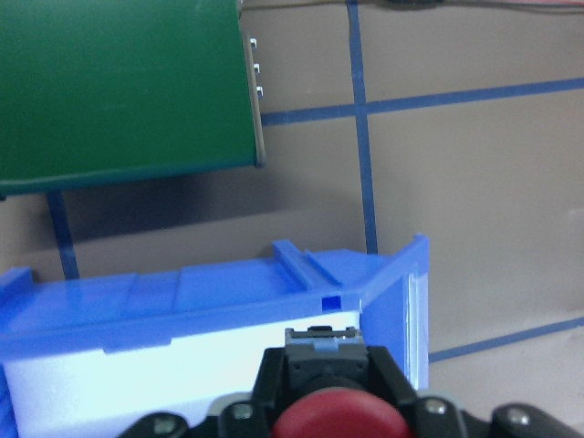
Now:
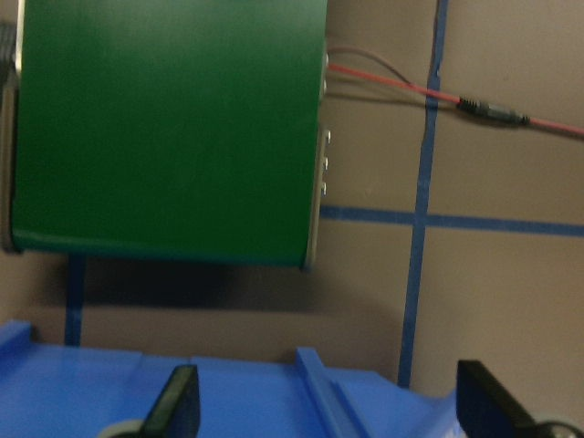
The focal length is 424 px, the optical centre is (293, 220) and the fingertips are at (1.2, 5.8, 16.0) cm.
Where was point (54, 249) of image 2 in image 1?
[33, 191]
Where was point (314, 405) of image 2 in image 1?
[292, 277]
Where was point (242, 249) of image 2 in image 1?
[198, 159]
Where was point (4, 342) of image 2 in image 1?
[6, 284]
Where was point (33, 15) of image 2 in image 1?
out of view
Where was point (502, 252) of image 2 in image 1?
[440, 124]
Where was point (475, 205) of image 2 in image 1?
[409, 86]
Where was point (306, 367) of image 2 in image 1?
[281, 251]
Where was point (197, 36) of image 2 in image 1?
out of view
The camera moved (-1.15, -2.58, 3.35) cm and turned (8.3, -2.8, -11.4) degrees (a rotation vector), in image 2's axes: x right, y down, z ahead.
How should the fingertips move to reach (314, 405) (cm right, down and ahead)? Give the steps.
Same point in image 1: (292, 277)
Lens distortion: small
Corrected for the turn = (292, 277) rotated by (-8.3, 2.8, 11.4) degrees = (295, 342)
Disparity in y = 342 - 405 = -63 px
Pixels from centre = 342 - 220 = 122 px
Depth = (focal length * move down - pixels from centre * move ahead) / disparity = (424 * (-2.58) - 122 * 3.35) / (-63) = (-1093.92 - 408.7) / (-63) = -1502.62 / (-63) = 23.9 cm
Right of the camera = (x - centre x) * depth / focal length = (314 - 293) * 23.9 / 424 = 1.2 cm
Down from the camera = (y - centre y) * depth / focal length = (405 - 220) * 23.9 / 424 = 10.4 cm
From the fingertips = (right, down, depth) - fingertips = (1.2, 10.4, 23.9) - (1.2, 5.8, 16.0) = (0.0, 4.6, 7.9) cm
Would the fingertips close on that exact spot? no
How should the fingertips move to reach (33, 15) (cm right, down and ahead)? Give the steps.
Same point in image 1: out of view, so can't triangulate
Depth: about 19.9 cm
Right of the camera = (x - centre x) * depth / focal length = (33 - 293) * 19.9 / 424 = -12.2 cm
Down from the camera = (y - centre y) * depth / focal length = (15 - 220) * 19.9 / 424 = -9.6 cm
From the fingertips = (right, down, depth) - fingertips = (-12.2, -9.6, 19.9) - (1.2, 5.8, 16.0) = (-13.4, -15.4, 3.9) cm
Would the fingertips close on that exact spot? no
